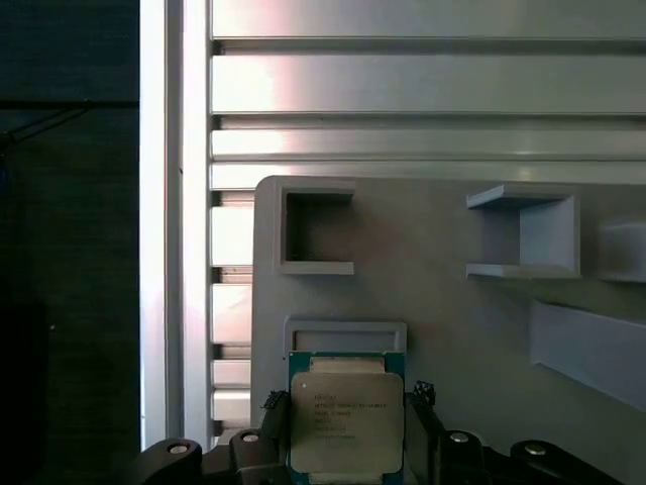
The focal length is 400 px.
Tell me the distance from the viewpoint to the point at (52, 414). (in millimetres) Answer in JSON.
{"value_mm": 1046}
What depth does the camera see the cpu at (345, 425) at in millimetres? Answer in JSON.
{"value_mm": 151}
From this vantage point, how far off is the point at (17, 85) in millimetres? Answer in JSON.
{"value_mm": 1060}
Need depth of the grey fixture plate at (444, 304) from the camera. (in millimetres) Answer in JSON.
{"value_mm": 203}
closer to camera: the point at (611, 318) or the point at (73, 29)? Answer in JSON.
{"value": "point at (611, 318)"}
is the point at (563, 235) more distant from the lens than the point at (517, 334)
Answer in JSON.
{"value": false}
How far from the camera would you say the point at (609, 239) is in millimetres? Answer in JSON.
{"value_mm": 198}
